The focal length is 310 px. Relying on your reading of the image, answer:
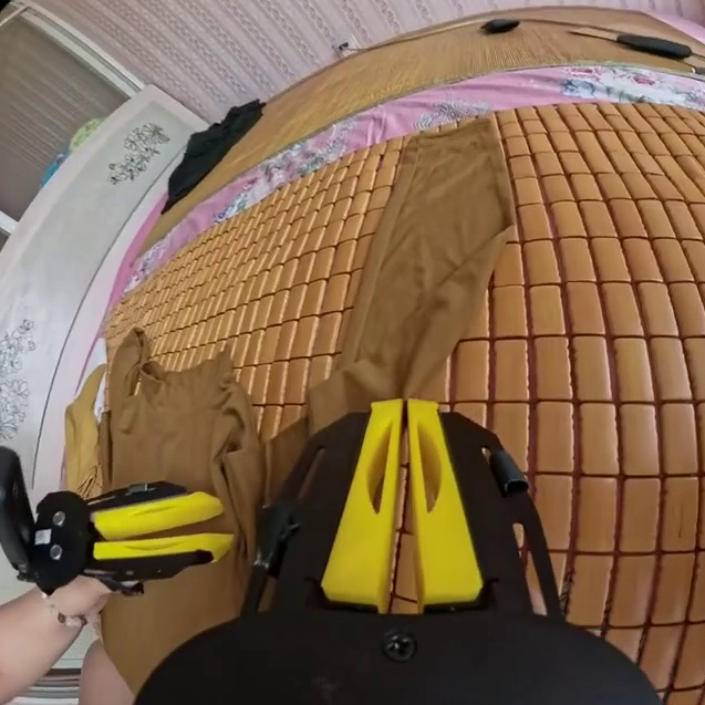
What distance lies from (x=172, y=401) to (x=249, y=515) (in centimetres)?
21.4

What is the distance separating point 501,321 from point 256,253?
1.099ft

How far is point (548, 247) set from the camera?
18.6 cm

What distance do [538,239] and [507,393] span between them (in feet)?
0.400

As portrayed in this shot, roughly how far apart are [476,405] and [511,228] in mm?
143

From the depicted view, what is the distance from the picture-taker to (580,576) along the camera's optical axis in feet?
0.316

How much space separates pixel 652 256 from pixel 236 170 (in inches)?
34.50

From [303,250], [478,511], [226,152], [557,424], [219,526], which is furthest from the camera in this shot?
[226,152]

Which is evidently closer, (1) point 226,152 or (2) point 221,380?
(2) point 221,380

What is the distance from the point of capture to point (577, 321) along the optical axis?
15.4 centimetres

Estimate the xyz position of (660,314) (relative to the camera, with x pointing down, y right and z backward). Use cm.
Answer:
(-3.1, 18.1, -12.5)

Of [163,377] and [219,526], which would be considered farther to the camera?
[163,377]

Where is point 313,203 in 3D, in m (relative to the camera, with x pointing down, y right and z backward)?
(-0.191, -0.054, -0.379)

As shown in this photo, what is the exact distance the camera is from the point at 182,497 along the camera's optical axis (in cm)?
23.3

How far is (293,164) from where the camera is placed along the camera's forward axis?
0.508 m

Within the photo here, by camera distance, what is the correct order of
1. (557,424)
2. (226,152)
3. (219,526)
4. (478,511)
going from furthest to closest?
1. (226,152)
2. (219,526)
3. (557,424)
4. (478,511)

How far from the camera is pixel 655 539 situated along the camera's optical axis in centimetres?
8.2

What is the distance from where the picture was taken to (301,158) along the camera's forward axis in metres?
0.503

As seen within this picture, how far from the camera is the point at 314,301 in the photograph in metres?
0.286

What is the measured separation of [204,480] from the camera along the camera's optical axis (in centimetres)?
27.2

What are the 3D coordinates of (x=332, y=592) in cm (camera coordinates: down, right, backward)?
(4.9, -0.6, -5.1)

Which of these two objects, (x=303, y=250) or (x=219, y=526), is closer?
(x=219, y=526)

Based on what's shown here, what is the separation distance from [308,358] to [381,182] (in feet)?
0.715
